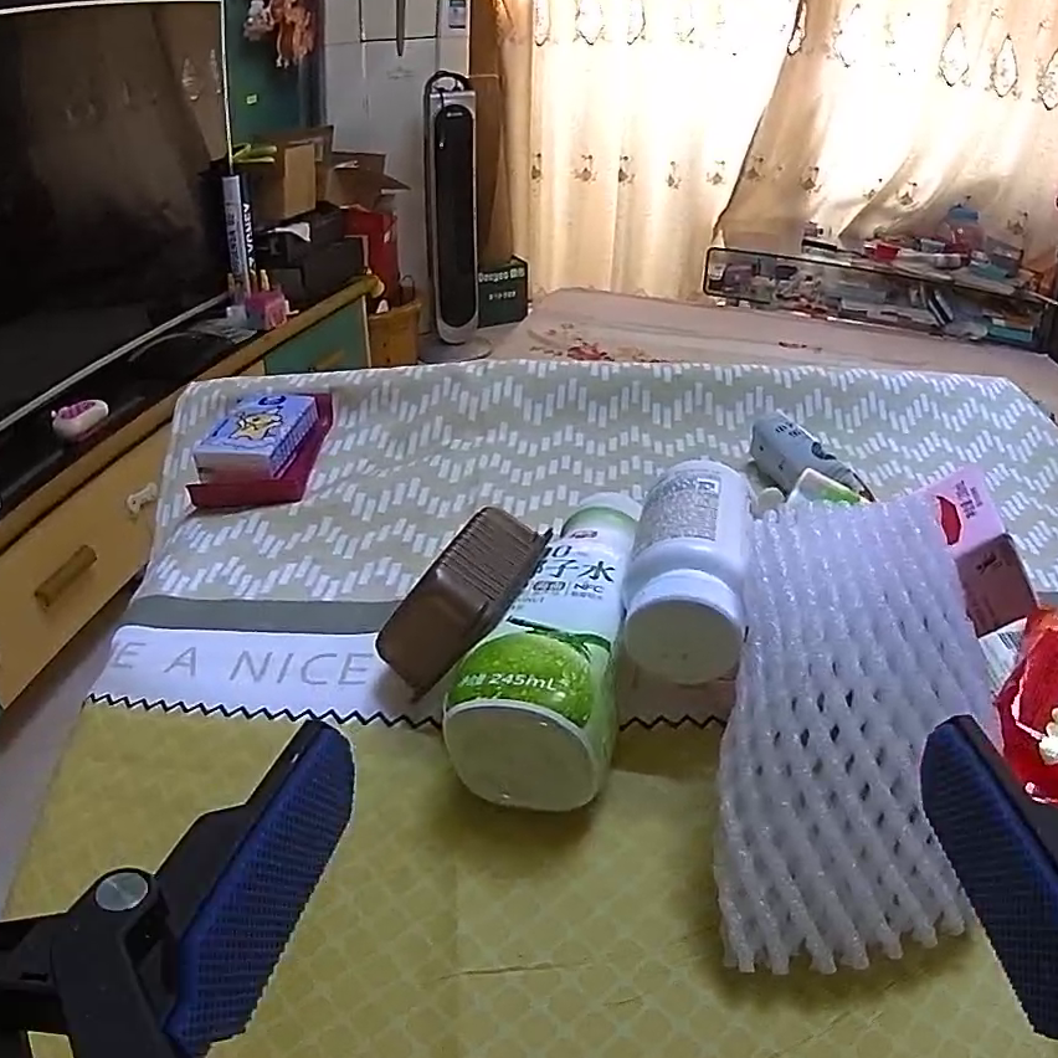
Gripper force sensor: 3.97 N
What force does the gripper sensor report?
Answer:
3.97 N
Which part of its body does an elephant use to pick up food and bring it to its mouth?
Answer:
An elephant uses its trunk.
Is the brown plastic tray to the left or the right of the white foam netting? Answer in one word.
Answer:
Left
Wider than 20mm? I mean the brown tray at (462, 600). Return a boolean.
Answer:
True
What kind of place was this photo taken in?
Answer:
It was taken indoors, in what looks like a room of a home.
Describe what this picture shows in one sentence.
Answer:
Two blue-padded gripper jaws reach toward a cloth-covered table holding bottles, a brown plastic tray, white foam netting and some small packages, with a room and bright curtains behind.
